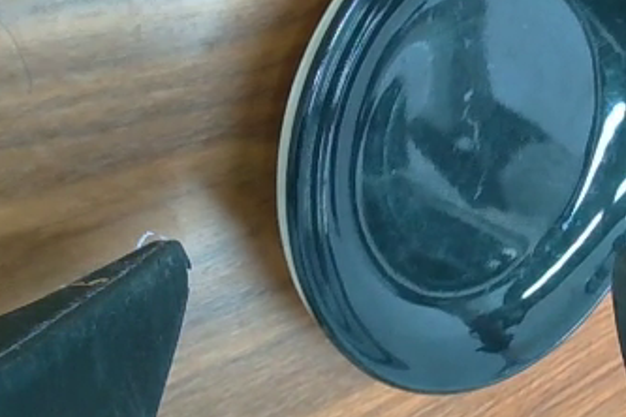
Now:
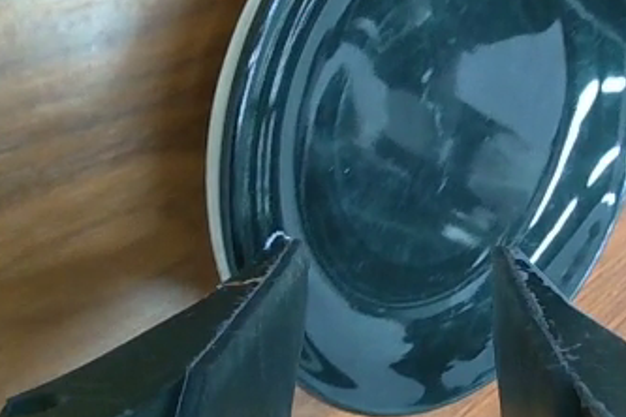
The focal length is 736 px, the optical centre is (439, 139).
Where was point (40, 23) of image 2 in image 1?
[159, 26]
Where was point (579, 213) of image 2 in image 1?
[603, 227]
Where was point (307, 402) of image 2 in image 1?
[347, 373]
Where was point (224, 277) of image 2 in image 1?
[286, 249]
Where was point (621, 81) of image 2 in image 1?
out of view
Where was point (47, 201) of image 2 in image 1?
[151, 170]
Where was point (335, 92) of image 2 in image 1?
[387, 104]
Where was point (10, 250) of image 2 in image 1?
[119, 206]
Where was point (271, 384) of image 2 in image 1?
on the gripper
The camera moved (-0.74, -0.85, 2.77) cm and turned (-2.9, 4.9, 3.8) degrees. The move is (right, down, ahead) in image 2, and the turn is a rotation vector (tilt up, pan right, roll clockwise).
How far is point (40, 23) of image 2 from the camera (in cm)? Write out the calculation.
Same point in image 1: (159, 26)
Lens distortion: small
Corrected for the turn = (159, 26) rotated by (2.9, -4.9, -3.8) degrees = (73, 4)
Disparity in x = 73 - 40 = 33 px
Pixels from centre = 73 - 439 = -366 px
Depth = (focal length · move right - pixels from centre · move ahead) / disparity = (736 · (-0.74) - (-366) · 2.77) / 33 = (-544.64 - (-1013.82)) / 33 = 469.18 / 33 = 14.2 cm
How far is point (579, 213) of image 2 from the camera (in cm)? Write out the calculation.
Same point in image 1: (603, 227)
Lens distortion: small
Corrected for the turn = (603, 227) rotated by (2.9, -4.9, -3.8) degrees = (542, 180)
Disparity in x = 542 - 579 = -37 px
Pixels from centre = 542 - 439 = 103 px
Depth = (focal length · move right - pixels from centre · move ahead) / disparity = (736 · (-0.74) - 103 · 2.77) / (-37) = (-544.64 - 285.31) / (-37) = -829.95 / (-37) = 22.4 cm
